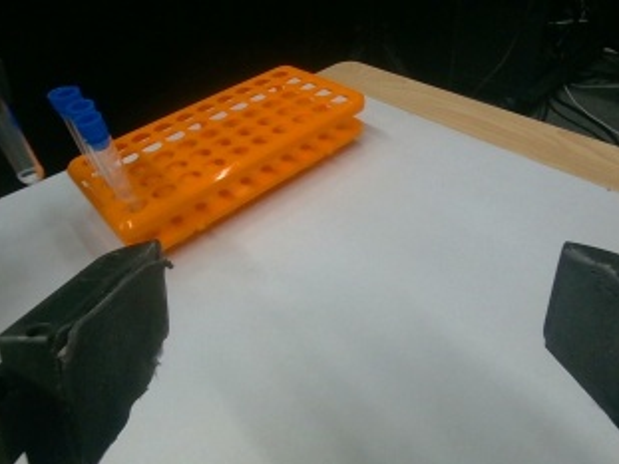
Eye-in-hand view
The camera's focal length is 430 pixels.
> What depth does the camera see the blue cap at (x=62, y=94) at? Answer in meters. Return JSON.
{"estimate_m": 0.284}
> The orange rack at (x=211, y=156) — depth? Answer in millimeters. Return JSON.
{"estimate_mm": 347}
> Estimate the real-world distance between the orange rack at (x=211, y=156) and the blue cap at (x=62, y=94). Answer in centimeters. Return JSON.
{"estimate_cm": 10.9}
